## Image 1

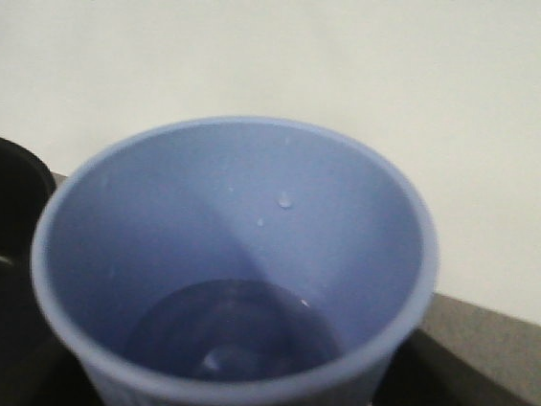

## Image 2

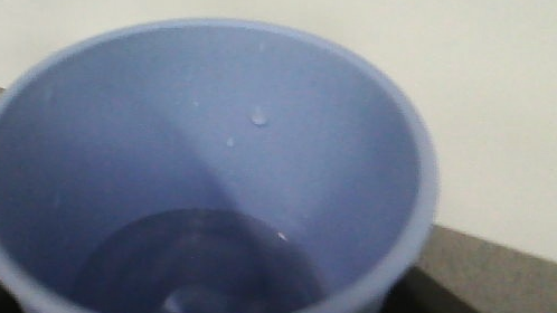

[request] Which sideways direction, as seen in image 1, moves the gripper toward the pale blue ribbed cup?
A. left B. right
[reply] A.
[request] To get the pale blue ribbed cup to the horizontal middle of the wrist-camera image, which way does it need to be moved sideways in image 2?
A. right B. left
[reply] A.
